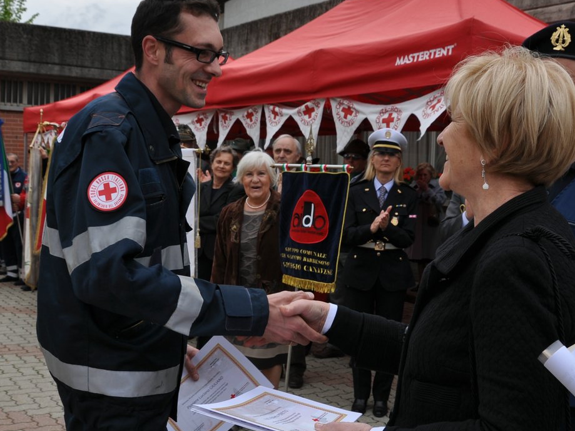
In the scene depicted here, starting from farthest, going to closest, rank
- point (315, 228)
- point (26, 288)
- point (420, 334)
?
point (26, 288), point (315, 228), point (420, 334)

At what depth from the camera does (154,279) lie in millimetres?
1912

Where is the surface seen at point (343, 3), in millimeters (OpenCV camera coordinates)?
(688, -2586, 9050)

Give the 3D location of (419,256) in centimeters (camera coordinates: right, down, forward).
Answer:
(142, 45, 788)

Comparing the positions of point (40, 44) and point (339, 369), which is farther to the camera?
point (40, 44)

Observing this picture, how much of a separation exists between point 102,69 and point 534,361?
20.3 metres

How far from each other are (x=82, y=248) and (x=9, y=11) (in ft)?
125

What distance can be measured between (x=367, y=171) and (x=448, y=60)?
1.32 m

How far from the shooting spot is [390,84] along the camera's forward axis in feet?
21.2

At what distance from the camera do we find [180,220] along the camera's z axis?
227cm

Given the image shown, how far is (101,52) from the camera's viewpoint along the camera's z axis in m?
20.3

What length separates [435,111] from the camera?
6029mm

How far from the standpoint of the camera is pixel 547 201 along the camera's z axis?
168cm

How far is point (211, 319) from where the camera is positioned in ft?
6.63

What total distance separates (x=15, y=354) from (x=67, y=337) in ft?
21.5

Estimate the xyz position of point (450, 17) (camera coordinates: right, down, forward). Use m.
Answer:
(1.45, -1.76, 6.59)

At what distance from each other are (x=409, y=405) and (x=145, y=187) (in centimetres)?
94

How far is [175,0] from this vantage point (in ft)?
7.71

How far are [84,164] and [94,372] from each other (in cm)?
58

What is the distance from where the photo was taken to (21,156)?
20.2m

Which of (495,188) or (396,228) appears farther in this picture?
(396,228)

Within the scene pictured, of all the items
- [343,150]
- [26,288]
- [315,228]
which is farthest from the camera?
[26,288]

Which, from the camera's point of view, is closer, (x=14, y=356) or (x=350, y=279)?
(x=350, y=279)
